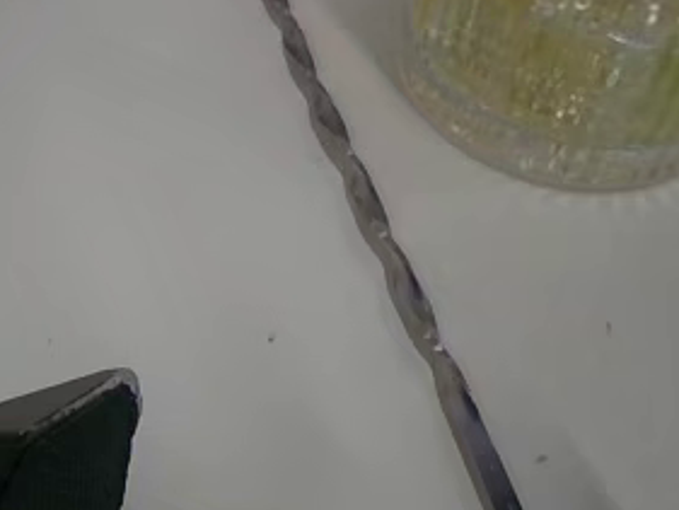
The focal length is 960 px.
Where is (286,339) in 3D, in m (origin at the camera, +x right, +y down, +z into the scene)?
(-0.009, 0.014, 0.155)

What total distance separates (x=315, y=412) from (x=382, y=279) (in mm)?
30

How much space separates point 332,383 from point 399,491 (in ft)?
0.070

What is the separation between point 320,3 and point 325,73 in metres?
0.024

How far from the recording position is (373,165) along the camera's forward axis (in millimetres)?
186

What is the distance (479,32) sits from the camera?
17.1cm

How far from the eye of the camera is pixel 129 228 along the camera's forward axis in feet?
0.551

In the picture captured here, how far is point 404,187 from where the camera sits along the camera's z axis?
0.183 meters

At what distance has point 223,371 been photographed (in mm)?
150

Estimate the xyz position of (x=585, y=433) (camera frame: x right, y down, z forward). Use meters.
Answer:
(0.039, 0.028, 0.148)

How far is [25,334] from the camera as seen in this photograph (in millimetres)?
151

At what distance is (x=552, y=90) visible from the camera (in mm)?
170

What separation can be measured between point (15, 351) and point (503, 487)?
77 mm

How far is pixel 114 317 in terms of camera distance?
155mm

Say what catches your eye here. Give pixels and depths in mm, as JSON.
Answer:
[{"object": "long spoon", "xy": [421, 334], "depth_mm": 159}]
